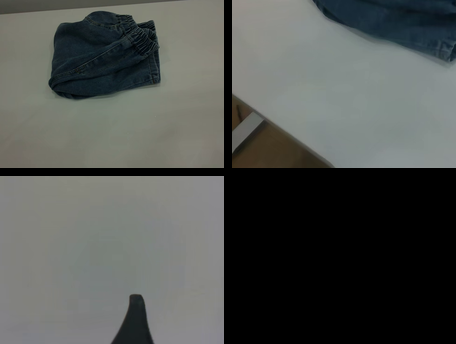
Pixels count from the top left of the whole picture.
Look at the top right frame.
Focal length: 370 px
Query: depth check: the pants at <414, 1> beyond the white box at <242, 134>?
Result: No.
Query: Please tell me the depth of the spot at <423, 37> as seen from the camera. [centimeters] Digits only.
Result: 50.3
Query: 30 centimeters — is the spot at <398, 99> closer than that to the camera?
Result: No.
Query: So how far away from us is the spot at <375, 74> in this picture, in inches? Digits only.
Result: 19.9
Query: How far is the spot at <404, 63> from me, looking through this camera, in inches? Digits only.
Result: 20.0
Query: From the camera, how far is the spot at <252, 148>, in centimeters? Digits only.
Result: 142.2
